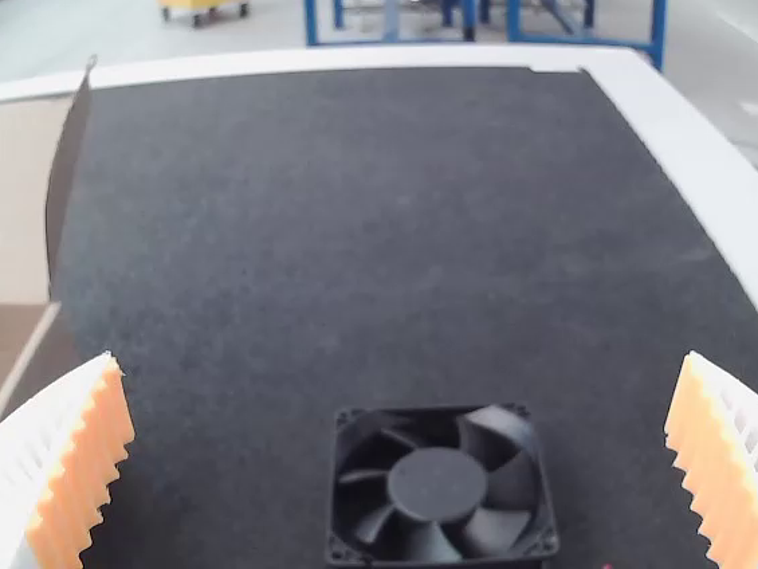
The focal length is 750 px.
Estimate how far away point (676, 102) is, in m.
0.848
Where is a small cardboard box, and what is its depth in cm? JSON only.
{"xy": [15, 149], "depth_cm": 35.5}
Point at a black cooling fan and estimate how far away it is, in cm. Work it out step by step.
Position in the image: (442, 487)
Edges: (333, 486), (548, 486)
Size in pixels = 548 - 333 = 215 px
Real size ≈ 9.2 cm
Distance = focal length × real size / size in pixels = 750 × 9.2 / 215 = 32.1 cm
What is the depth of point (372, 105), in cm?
81.1
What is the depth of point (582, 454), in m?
0.352
